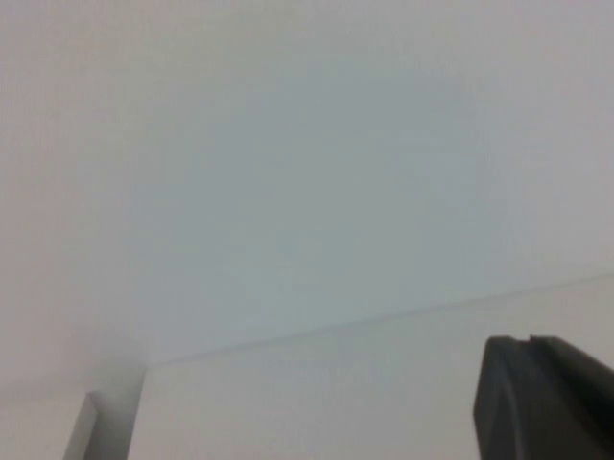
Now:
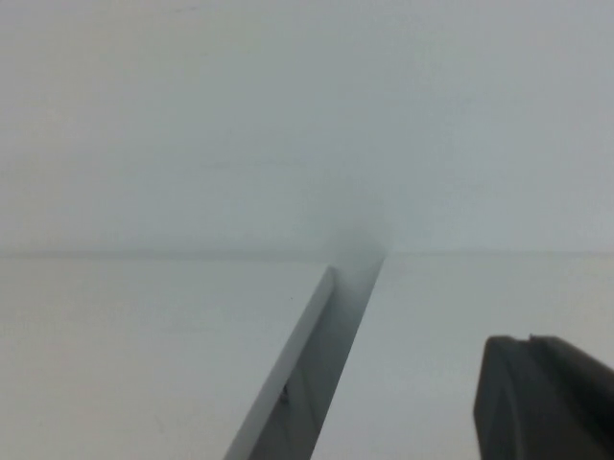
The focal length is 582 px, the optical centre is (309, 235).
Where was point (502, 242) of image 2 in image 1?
[256, 334]
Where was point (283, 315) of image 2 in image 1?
out of view
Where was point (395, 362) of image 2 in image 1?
out of view
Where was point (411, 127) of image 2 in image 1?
[144, 243]
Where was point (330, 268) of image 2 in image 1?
[89, 395]
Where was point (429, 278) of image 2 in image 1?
[192, 388]
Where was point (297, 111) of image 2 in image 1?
[14, 243]
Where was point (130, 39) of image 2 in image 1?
out of view
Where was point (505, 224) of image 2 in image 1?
[255, 317]
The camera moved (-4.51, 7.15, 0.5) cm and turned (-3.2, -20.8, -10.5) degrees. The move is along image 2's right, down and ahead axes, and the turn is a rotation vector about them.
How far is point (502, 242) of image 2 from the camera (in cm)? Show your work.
Match in image 1: (256, 334)
Lens distortion: small
Without the rotation = (256, 334) rotated by (3.2, 20.8, 10.5) degrees = (455, 311)
Parallax in y = 311 - 242 = 69 px
Pixels from centre = 311 - 235 = 76 px
Depth = (focal length * move down - pixels from centre * move ahead) / parallax = (582 * 7.15 - 76 * 0.5) / 69 = (4161.3 - 38) / 69 = 4123.3 / 69 = 59.8 cm
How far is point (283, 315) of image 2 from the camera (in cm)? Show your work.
Match in image 1: out of view, so can't triangulate
Depth ≈ 57.9 cm
